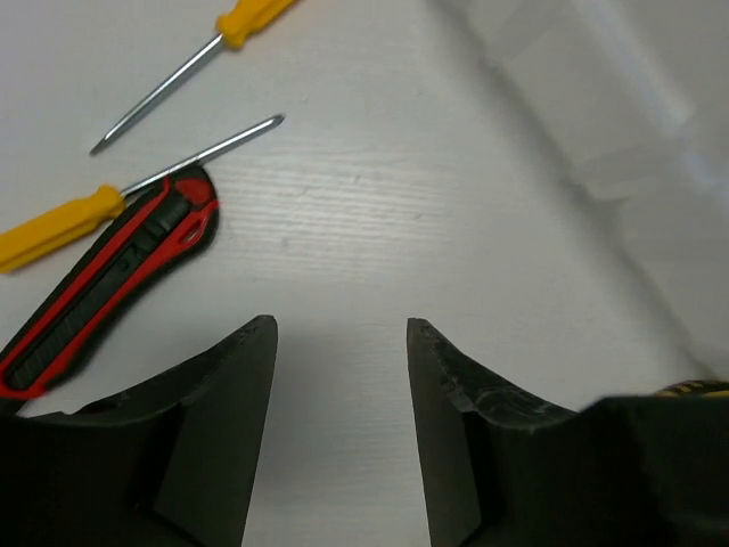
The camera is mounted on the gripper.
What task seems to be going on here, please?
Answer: Possibly picking up or sorting hand tools
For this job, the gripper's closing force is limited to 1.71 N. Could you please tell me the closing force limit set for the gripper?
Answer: The closing force limit is 1.71 N.
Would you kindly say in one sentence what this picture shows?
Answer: It is a close view past an open dark gripper of a few hand tools lying on a pale surface beside a whitish plastic container.
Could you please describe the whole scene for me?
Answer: Two dark gripper fingers reach in from the bottom of the view over a pale, smooth surface. On the left lie two screwdrivers with yellow handles and a red-and-black utility knife. A whitish, translucent plastic container fills the upper right, and part of a black and yellow object peeks out at the lower right edge.
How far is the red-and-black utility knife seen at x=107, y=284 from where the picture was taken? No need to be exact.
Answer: The camera is 22 centimetres from the red-and-black utility knife seen at x=107, y=284.
